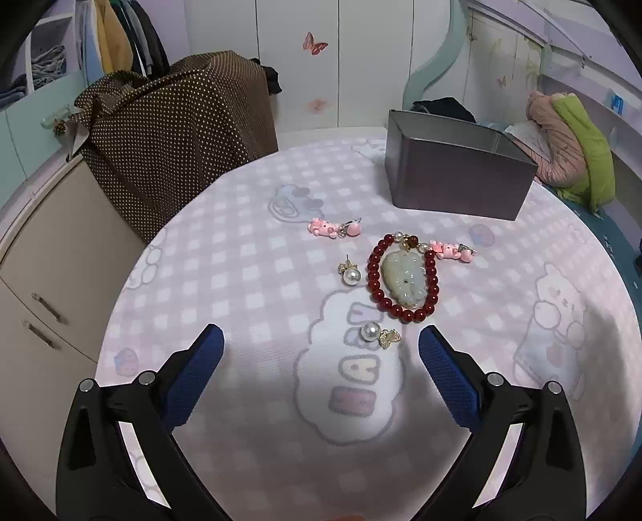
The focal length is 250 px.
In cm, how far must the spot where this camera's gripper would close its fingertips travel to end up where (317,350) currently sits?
1.7

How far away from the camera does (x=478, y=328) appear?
13.1 cm

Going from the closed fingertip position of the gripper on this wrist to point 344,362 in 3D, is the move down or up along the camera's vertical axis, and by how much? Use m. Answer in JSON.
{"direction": "down", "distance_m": 0.022}

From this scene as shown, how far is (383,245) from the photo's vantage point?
0.176m

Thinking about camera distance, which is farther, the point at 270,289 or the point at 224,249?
the point at 224,249

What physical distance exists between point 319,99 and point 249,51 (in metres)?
0.464

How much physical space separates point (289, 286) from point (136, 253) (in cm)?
83.5

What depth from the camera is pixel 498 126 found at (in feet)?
3.735

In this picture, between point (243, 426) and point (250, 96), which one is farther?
point (250, 96)

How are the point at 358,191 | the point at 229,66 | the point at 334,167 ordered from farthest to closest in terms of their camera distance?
1. the point at 229,66
2. the point at 334,167
3. the point at 358,191

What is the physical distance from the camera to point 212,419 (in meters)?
0.103

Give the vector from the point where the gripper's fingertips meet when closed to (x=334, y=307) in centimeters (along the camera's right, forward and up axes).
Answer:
(0.8, 1.9, 0.4)

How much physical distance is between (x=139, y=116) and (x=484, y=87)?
177.0 centimetres

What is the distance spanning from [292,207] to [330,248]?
6.3 cm

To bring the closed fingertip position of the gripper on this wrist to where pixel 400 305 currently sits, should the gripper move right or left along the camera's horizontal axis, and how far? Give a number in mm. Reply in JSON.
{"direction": "right", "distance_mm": 49}

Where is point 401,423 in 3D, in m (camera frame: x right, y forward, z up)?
(0.041, 0.100, -0.084)

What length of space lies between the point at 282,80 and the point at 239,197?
1.145 meters

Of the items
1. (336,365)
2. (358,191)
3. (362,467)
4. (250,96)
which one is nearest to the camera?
(362,467)

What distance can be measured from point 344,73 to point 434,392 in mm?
1368

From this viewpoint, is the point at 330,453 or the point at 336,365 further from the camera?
the point at 336,365

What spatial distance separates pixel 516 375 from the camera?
10.5 cm

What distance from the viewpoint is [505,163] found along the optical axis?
6.21 inches

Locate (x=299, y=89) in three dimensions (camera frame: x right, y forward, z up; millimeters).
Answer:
(-114, 1057, 872)

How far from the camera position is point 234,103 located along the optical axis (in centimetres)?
50.5

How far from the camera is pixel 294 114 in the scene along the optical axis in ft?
3.797

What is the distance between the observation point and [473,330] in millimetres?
131

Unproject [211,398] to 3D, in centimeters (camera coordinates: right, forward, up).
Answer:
(-6.1, 11.1, -7.8)
